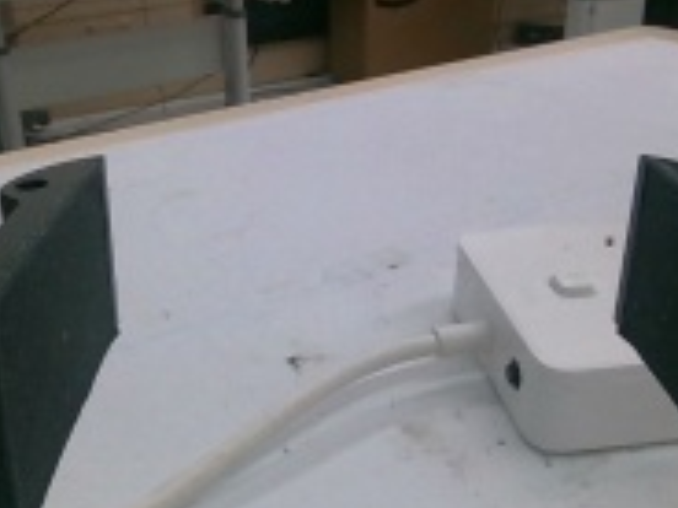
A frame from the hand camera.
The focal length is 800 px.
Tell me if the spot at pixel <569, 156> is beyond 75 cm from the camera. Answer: Nope.
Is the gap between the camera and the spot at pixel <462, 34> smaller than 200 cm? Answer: Nope.
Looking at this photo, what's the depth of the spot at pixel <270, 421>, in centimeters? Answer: About 23.6 cm.
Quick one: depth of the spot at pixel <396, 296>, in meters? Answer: About 0.315 m.
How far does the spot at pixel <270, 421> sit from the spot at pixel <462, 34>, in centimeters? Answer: About 282.5 cm.
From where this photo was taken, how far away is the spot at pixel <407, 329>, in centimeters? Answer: About 29.5 cm.
